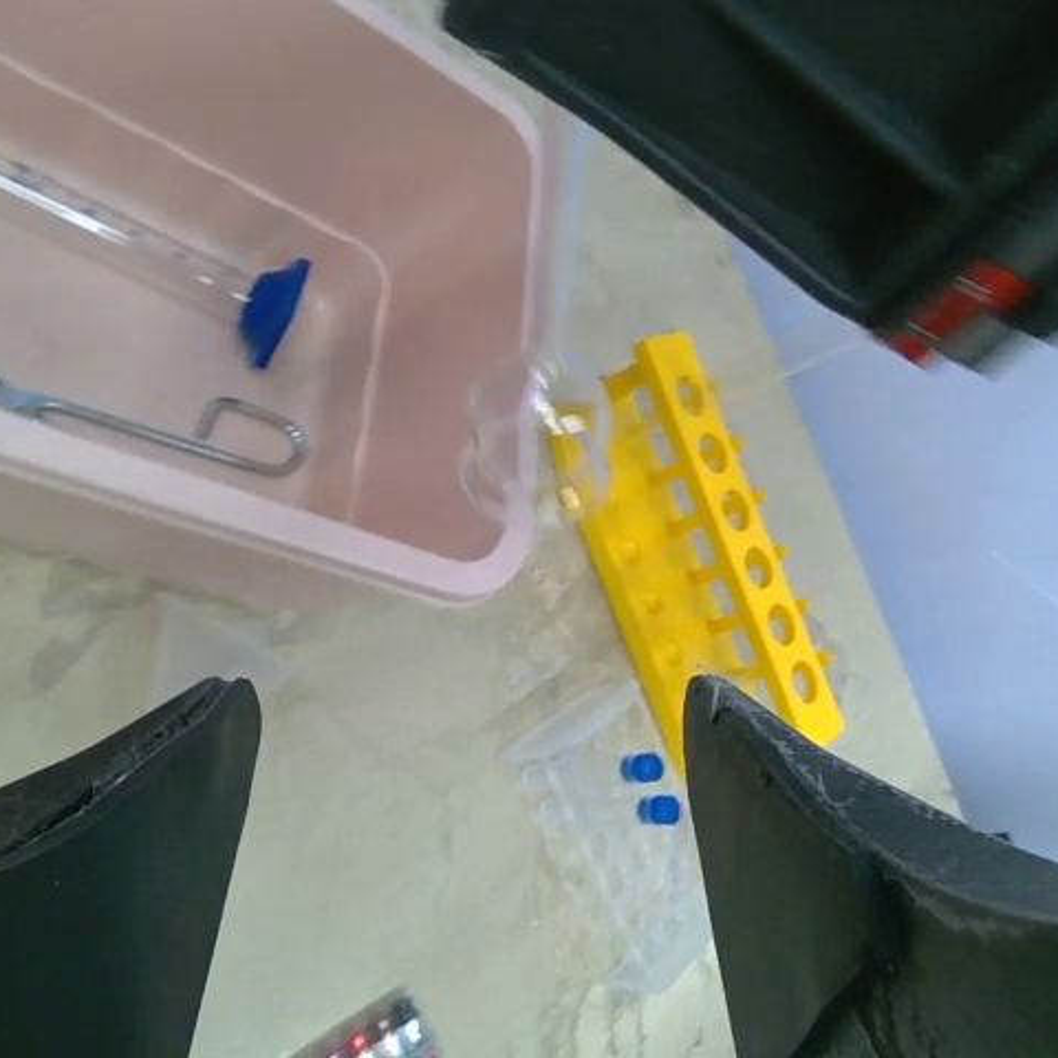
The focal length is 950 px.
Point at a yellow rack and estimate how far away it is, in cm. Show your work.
Location: (679, 545)
Edges: (607, 593), (765, 530)
Size in the image = sqrt((765 - 607)^2 + (593 - 530)^2) = 170 px
Real size: about 9.6 cm
Depth = focal length * real size / size in the image = 950 * 9.6 / 170 = 53.6 cm
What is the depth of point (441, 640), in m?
0.465
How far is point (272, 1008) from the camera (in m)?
0.367
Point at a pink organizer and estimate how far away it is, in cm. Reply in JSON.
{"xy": [258, 126], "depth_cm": 38.2}
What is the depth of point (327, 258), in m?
0.445
